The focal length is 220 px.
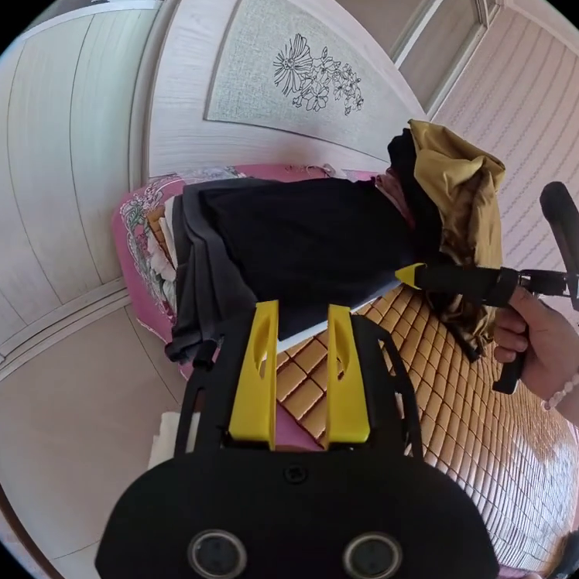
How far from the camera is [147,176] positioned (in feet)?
1.29

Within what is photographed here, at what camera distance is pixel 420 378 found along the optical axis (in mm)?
288

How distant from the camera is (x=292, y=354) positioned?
25.8 centimetres

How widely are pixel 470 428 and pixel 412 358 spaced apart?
7.36 inches

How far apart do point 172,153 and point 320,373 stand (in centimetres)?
52.3

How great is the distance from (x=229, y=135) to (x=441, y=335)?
665mm

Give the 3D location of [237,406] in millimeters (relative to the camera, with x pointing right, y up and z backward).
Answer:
(-18, -39, -67)

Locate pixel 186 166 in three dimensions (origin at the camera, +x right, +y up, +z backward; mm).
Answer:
(-247, 291, -442)

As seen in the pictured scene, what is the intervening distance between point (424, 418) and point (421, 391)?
0.04 m

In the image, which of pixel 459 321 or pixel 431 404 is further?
pixel 459 321

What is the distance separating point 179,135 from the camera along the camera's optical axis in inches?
14.67

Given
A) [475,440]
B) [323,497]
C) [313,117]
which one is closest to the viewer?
[323,497]

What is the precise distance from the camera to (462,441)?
0.23 m

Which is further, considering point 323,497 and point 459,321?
point 459,321

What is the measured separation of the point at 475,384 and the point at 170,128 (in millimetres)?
829

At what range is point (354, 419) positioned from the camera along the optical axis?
0.06 m

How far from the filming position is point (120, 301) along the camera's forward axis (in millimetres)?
614

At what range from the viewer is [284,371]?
24.0cm

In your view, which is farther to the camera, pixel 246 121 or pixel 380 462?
pixel 246 121

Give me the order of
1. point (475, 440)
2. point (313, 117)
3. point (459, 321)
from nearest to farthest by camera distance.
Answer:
point (475, 440)
point (459, 321)
point (313, 117)

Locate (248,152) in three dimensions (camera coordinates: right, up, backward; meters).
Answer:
(-0.117, 0.370, -0.525)

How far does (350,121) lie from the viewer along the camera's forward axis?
64.0cm

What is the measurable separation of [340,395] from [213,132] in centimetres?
57.0
